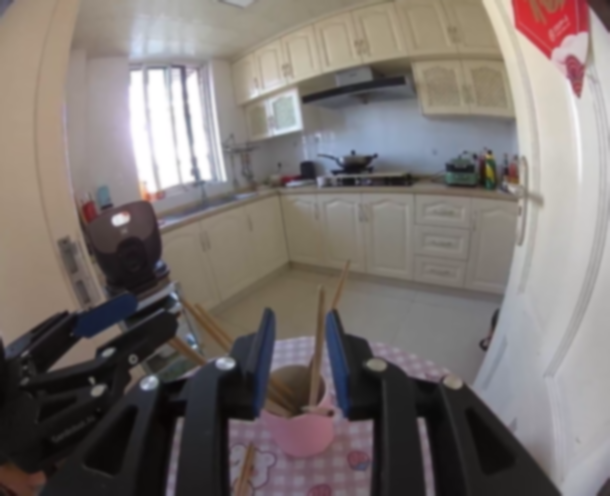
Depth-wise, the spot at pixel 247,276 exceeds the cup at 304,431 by 1.8 metres.
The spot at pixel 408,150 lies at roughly 1.9 metres from the camera.
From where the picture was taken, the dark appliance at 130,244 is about 0.7 metres away.
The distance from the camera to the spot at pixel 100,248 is 0.6 metres.
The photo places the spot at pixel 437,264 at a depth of 1.6 metres.
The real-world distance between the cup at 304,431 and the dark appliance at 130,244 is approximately 0.8 metres.
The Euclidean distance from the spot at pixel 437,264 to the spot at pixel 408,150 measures 1.0 metres.
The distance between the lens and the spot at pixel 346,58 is 1.6 metres.
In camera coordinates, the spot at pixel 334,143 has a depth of 2.3 metres.
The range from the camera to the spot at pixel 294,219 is 2.3 metres.
